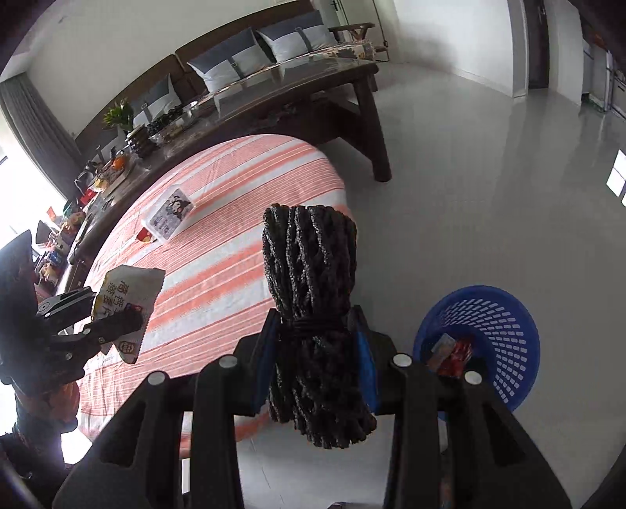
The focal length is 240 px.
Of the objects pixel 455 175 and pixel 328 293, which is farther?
pixel 455 175

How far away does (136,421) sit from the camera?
45 mm

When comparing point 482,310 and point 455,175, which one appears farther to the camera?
point 455,175

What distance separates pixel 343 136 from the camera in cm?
100.1

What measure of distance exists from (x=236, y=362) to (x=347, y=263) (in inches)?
2.47

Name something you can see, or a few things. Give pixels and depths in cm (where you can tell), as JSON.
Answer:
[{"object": "red wrapper", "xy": [456, 358], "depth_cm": 46.5}, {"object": "blue perforated trash basket", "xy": [505, 337], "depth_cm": 37.4}, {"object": "dark wooden table", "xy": [313, 98]}, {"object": "sofa", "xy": [193, 53]}]

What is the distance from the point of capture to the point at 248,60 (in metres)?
1.41

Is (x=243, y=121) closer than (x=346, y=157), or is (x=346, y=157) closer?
(x=243, y=121)

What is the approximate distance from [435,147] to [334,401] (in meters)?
1.24

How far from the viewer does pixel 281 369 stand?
99 millimetres

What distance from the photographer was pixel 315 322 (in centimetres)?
10.1

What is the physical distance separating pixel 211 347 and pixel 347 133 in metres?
1.00

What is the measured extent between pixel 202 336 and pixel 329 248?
7.90 inches

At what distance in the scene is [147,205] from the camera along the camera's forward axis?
1.630 ft

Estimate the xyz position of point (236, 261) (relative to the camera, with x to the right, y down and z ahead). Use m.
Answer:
(-0.091, 0.003, 0.279)

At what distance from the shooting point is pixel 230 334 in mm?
226

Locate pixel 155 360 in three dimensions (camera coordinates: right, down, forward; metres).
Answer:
(-0.194, 0.125, 0.232)

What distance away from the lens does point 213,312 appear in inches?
9.70
